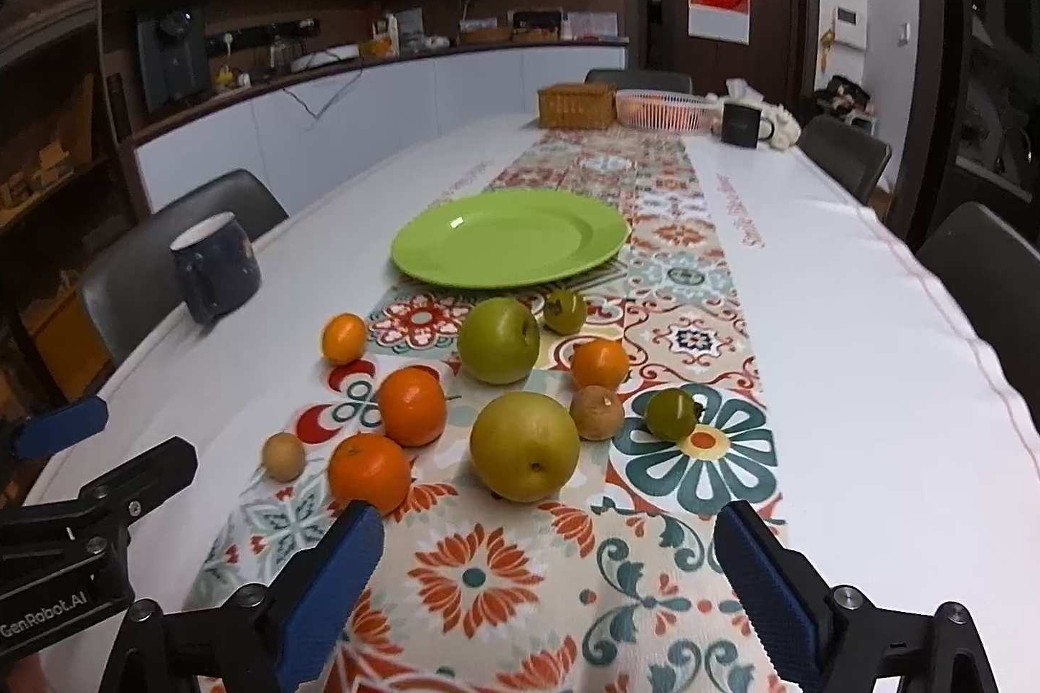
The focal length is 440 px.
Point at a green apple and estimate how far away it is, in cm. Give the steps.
Position in the image: (524, 437)
Opposite edges: (485, 406), (563, 485)
Size in the image = √((563 - 485)² + (485 - 406)²) = 111 px
Actual size ≈ 4.8 cm
Depth = focal length · actual size / size in the image = 440 · 4.8 / 111 = 19.0 cm
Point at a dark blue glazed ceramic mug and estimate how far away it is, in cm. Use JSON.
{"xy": [217, 269], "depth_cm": 32.5}
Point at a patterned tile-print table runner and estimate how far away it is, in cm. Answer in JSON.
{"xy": [564, 654], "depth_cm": 14.9}
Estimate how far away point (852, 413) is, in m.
0.24
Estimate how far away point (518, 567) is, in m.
0.18
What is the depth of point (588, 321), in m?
0.31
